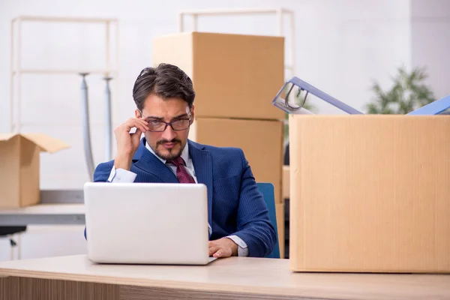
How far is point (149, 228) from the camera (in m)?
2.96
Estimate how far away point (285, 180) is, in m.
5.04
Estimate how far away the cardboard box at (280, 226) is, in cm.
458.1
